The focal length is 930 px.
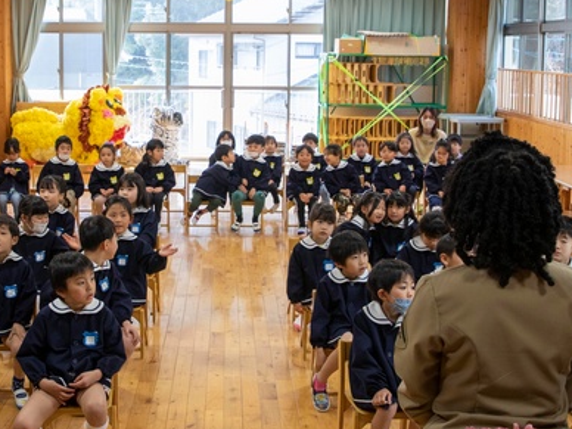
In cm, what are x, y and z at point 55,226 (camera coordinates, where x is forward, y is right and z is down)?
(619, -156, 8)

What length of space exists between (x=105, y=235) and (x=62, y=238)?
1.11 meters

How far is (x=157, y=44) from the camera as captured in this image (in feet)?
47.6

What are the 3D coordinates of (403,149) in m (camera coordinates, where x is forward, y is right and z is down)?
(9.28, 1.15, -0.65)

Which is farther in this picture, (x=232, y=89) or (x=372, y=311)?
(x=232, y=89)

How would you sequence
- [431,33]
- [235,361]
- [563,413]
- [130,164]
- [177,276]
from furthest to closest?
[431,33] → [130,164] → [177,276] → [235,361] → [563,413]

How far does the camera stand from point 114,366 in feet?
12.8

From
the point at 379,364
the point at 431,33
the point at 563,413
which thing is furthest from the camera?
the point at 431,33

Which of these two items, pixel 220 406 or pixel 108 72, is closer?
pixel 220 406

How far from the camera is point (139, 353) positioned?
5.62 m

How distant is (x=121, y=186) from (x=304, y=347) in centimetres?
205

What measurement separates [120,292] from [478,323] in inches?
99.5

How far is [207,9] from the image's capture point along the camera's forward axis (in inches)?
569

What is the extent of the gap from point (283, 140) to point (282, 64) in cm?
123

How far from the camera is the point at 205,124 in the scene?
14.8 metres

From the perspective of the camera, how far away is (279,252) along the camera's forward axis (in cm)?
861

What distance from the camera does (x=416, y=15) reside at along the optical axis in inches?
557

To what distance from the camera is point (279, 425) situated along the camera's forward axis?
4606mm

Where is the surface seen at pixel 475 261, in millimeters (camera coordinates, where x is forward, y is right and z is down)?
(1997, 397, 98)

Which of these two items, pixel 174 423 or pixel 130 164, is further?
pixel 130 164

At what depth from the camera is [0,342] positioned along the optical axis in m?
4.55

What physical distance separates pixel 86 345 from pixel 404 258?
2218 millimetres

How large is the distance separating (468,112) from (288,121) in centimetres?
280
